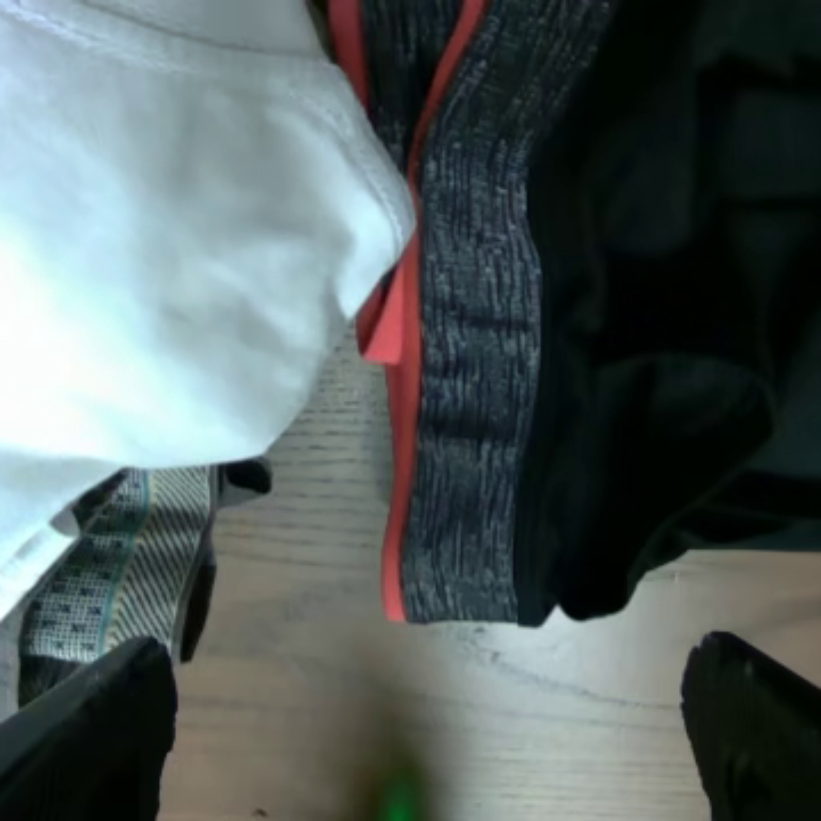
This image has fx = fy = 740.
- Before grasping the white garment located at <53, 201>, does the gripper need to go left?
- Yes.
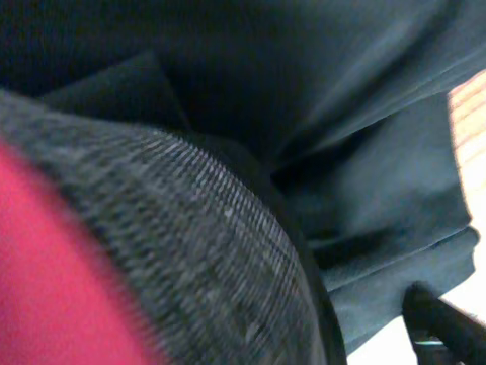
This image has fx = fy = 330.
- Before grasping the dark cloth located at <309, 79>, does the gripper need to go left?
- No.
